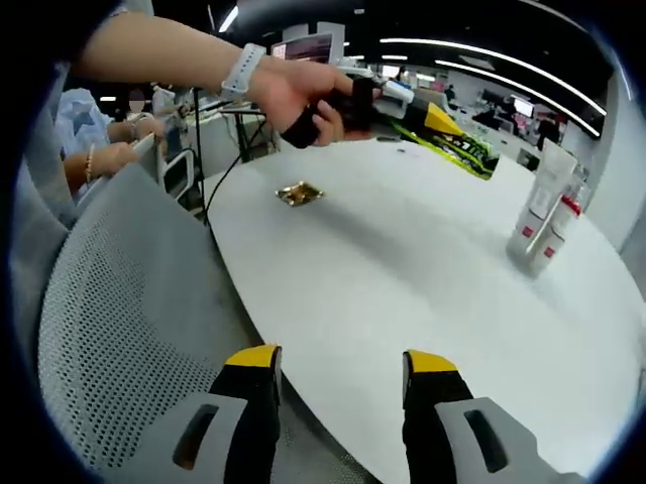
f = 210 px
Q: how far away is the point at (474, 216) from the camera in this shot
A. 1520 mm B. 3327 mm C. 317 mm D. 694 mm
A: C. 317 mm
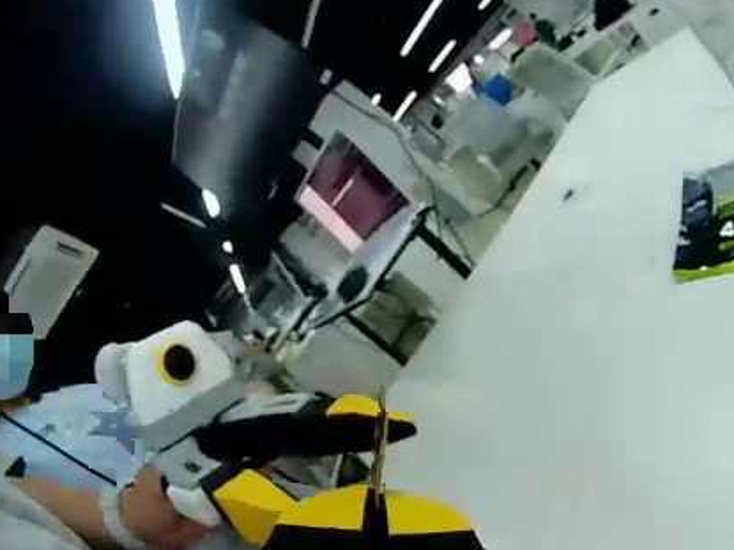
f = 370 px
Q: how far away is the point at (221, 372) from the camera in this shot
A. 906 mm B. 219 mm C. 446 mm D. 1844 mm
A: B. 219 mm
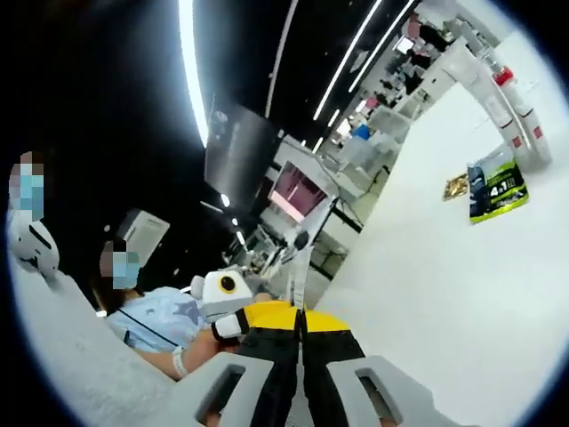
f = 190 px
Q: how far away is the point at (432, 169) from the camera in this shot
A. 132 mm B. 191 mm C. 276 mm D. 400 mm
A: D. 400 mm
